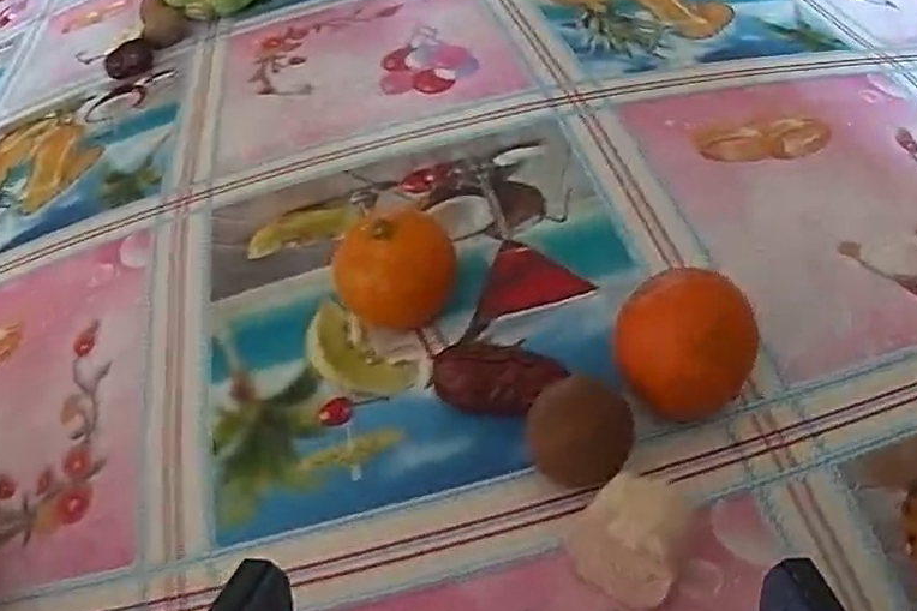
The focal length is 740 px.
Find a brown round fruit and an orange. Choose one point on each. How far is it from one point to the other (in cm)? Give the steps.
Brown round fruit: pixel (580, 430), depth ~ 14.7 cm
Orange: pixel (687, 328), depth ~ 15.0 cm
Offset across the image ~ 3.0 cm
Depth offset = 15.0 - 14.7 = 0.3 cm
Distance = sqrt(offset across the image**2 + depth offset**2) = sqrt(3.0**2 + 0.3**2) = 3.0 cm
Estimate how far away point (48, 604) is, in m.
0.147
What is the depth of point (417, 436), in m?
0.170
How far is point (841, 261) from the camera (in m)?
0.195
